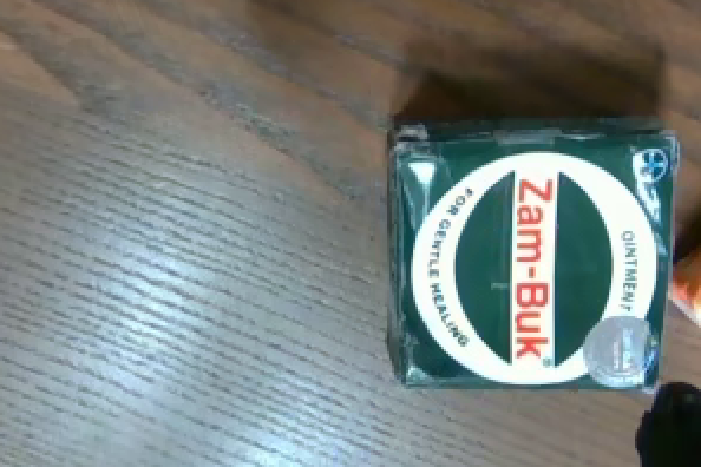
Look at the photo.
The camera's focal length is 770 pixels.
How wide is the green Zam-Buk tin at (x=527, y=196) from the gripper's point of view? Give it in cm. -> Somewhere near 6.2 centimetres.
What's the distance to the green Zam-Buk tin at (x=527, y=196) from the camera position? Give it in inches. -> Approximately 6.8 inches.
